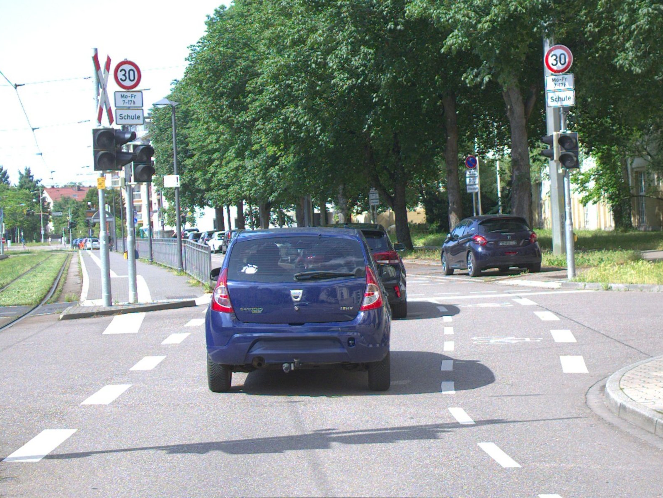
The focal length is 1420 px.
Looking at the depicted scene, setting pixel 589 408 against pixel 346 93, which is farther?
pixel 346 93

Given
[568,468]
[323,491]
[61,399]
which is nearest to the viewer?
[323,491]

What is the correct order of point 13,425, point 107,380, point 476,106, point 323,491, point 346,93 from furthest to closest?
point 476,106 > point 346,93 > point 107,380 > point 13,425 > point 323,491

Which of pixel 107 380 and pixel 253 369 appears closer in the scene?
pixel 253 369

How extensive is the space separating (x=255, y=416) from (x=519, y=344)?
21.6ft

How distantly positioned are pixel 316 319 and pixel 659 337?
265 inches

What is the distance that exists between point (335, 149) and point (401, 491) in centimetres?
4517

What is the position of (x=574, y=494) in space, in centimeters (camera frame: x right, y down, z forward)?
(141, 141, 825)

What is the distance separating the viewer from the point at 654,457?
954 cm

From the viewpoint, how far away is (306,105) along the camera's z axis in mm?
50543

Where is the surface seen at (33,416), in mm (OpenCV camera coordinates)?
(-2449, 1362, 11673)

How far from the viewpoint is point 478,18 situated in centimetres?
2901

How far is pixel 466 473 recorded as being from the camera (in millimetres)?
8945

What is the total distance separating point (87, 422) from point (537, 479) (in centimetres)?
414

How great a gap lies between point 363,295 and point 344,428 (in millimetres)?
2060

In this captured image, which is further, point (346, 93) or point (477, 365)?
point (346, 93)

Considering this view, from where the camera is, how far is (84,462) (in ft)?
30.7

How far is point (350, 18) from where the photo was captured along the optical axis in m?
44.0

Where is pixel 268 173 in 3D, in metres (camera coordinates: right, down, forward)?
(-3.37, -4.03, 76.25)

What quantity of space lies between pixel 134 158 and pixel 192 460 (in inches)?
631

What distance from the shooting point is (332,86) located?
4800 cm

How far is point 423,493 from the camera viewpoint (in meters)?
8.19

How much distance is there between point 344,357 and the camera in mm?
12604
